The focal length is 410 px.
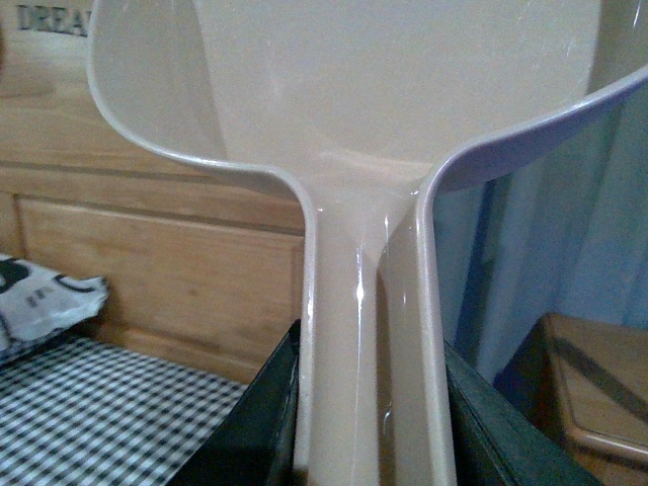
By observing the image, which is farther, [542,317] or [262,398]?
[542,317]

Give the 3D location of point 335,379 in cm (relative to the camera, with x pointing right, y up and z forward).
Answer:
(0.3, -2.7, 8.3)

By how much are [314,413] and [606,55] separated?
170 mm

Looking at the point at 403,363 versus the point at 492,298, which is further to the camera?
the point at 492,298

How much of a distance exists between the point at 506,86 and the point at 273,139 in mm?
103

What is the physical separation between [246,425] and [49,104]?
0.783 meters

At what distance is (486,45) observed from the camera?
0.558 feet

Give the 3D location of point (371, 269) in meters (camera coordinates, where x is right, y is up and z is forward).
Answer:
(0.012, -0.005, 0.104)

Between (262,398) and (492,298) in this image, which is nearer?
(262,398)

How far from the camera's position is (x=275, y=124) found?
19.0 centimetres

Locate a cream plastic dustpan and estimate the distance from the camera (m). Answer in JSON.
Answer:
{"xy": [405, 82], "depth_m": 0.178}

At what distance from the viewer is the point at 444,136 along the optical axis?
0.170 meters

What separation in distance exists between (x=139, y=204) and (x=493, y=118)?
0.632 metres

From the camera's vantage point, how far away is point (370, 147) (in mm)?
177

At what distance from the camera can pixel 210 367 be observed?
28.23 inches

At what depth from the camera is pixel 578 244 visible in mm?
743

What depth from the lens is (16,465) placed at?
0.449 meters

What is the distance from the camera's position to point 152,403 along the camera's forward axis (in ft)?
1.860
